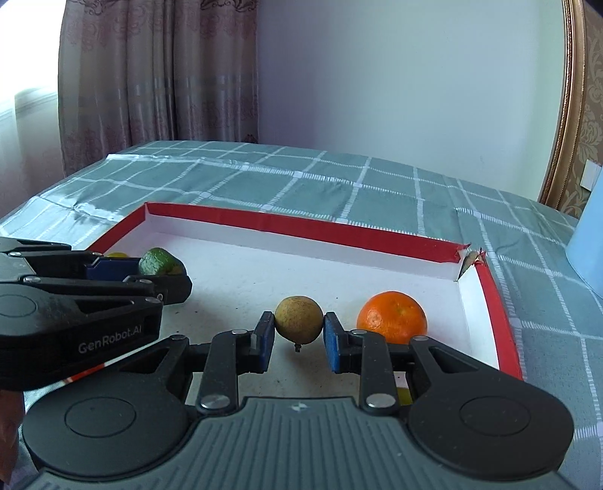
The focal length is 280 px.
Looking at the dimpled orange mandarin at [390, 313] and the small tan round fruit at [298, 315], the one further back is the dimpled orange mandarin.
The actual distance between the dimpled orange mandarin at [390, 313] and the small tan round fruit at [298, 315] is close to 58 mm.
